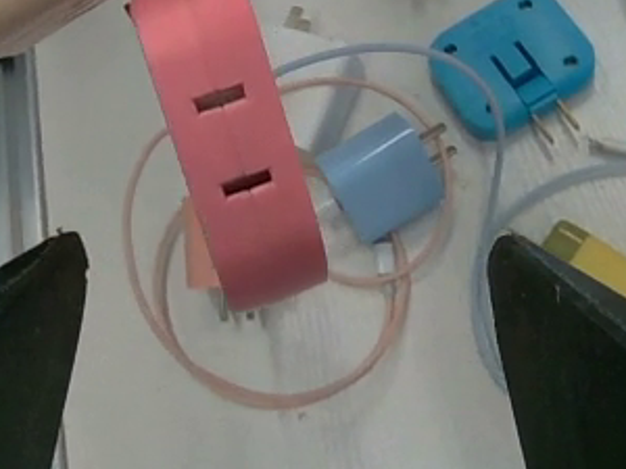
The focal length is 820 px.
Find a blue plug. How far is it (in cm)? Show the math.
Pixel: (387, 184)
Edges: (338, 205), (428, 152)
Apparent size = √((428 − 338)² + (205 − 152)²) = 104 px
Actual size ≈ 4.4 cm
Distance = focal length × actual size ÷ apparent size = 820 × 4.4 ÷ 104 = 34.7 cm
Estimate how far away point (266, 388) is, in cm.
36.2
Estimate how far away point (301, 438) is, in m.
0.35
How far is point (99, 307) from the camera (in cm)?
40.0
